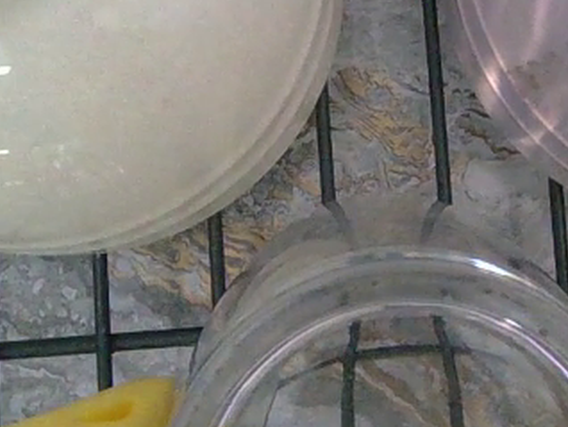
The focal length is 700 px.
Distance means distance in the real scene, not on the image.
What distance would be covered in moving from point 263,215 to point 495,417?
0.355 feet

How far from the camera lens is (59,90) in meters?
0.11

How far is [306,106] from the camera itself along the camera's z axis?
0.474ft

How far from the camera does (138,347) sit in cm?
16.2

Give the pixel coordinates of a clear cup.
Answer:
(404, 393)

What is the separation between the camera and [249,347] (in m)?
0.08

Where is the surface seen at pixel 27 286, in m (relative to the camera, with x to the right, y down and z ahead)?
(-0.064, 0.018, 0.192)

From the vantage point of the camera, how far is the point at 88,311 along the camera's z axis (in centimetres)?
19.0

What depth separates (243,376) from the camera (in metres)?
0.08

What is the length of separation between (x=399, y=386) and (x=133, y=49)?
6.3cm

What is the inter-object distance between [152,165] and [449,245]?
0.192 ft

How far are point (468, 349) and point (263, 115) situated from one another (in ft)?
0.21

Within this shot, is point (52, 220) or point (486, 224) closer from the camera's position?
point (52, 220)

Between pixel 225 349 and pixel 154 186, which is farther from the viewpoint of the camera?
pixel 154 186

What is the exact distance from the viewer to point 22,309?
19.2 cm

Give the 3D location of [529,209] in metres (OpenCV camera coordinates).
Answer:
(0.063, -0.001, 0.173)

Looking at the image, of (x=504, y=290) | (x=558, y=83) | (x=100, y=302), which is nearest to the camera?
(x=504, y=290)

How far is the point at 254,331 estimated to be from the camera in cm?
7.8
